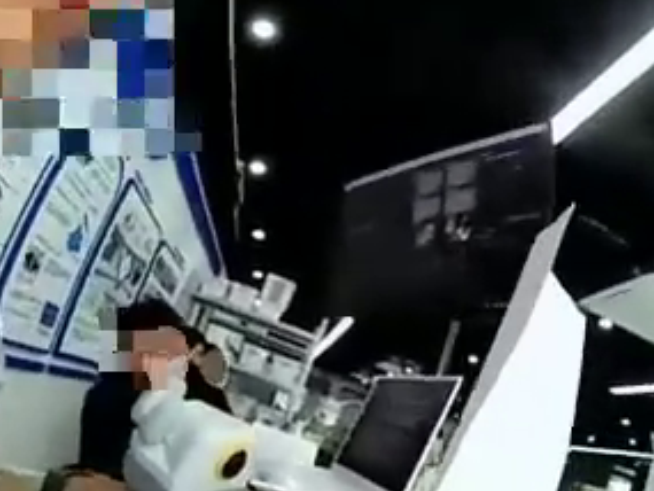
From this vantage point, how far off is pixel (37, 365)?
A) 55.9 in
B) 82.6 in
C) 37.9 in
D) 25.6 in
B)
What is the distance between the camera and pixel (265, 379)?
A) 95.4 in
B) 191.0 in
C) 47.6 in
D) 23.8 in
B)
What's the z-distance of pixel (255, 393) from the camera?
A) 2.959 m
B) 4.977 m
B)
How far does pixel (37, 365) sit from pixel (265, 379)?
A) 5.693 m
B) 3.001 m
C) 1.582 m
B)
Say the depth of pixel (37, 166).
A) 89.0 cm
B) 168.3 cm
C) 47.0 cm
B)
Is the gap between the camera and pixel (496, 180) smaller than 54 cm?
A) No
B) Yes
A)
